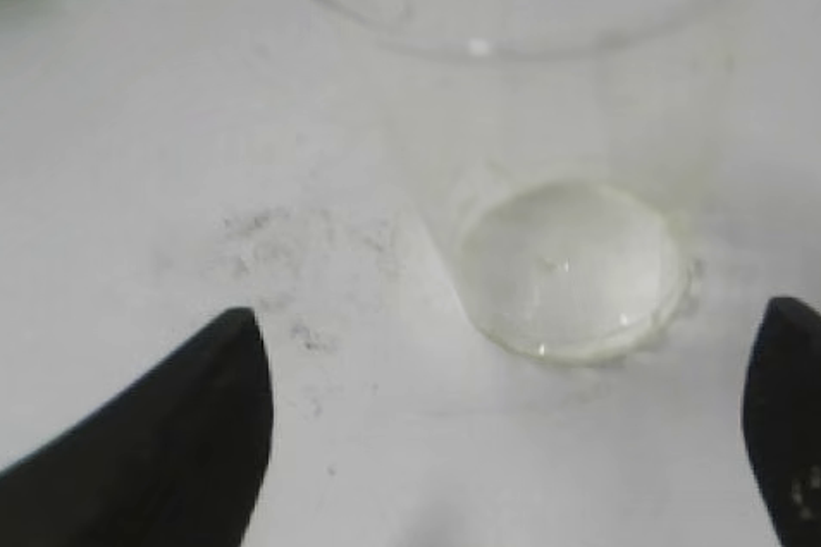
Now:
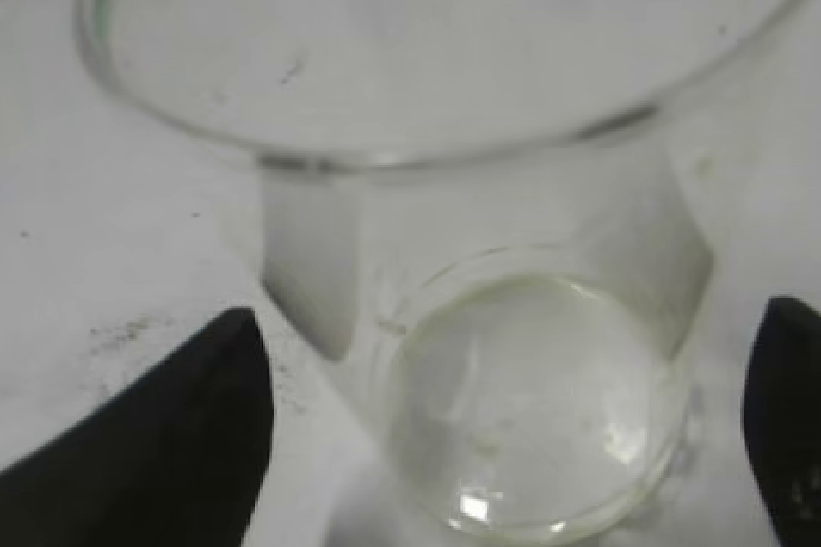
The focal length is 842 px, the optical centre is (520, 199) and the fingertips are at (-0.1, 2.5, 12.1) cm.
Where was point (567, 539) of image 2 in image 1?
[600, 357]
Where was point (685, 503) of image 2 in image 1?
[689, 336]
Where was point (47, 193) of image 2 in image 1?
[175, 119]
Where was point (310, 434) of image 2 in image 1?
[403, 290]
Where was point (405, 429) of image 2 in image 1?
[477, 283]
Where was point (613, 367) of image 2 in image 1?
[632, 239]
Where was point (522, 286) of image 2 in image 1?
[565, 187]
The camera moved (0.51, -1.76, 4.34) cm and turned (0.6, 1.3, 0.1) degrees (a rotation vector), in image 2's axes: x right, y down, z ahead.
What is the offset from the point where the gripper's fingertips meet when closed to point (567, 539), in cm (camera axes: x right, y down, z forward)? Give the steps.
Match in image 1: (600, 357)
Lens distortion: small
Without the rotation = (600, 357) rotated by (-0.6, -1.3, -0.1) degrees = (581, 366)
Shift in y = 366 - 539 = -173 px
Pixels from centre = 366 - 199 = 167 px
Depth = (focal length * move down - pixels from centre * move ahead) / shift = (842 * (-1.76) - 167 * 4.34) / (-173) = (-1481.92 - 724.78) / (-173) = -2206.7 / (-173) = 12.8 cm
Right of the camera = (x - centre x) * depth / focal length = (567 - 520) * 12.8 / 842 = 0.7 cm
Down from the camera = (y - centre y) * depth / focal length = (539 - 199) * 12.8 / 842 = 5.2 cm
Offset = (right, down, depth) - fingertips = (0.7, 5.2, 12.8) - (-0.1, 2.5, 12.1) = (0.8, 2.7, 0.7) cm
If I closed now, would that point be between the fingertips? no
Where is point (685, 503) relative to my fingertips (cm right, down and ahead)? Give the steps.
Match in image 1: (689, 336)
Lens distortion: small
Without the rotation = (689, 336) rotated by (-0.6, -1.3, -0.1) degrees = (670, 344)
Shift in y = 344 - 503 = -159 px
Pixels from centre = 344 - 199 = 145 px
Depth = (focal length * move down - pixels from centre * move ahead) / shift = (842 * (-1.76) - 145 * 4.34) / (-159) = (-1481.92 - 629.3) / (-159) = -2111.22 / (-159) = 13.3 cm
Right of the camera = (x - centre x) * depth / focal length = (685 - 520) * 13.3 / 842 = 2.6 cm
Down from the camera = (y - centre y) * depth / focal length = (503 - 199) * 13.3 / 842 = 4.8 cm
Offset = (right, down, depth) - fingertips = (2.6, 4.8, 13.3) - (-0.1, 2.5, 12.1) = (2.7, 2.3, 1.2) cm
If I closed now, would that point be between the fingertips? no
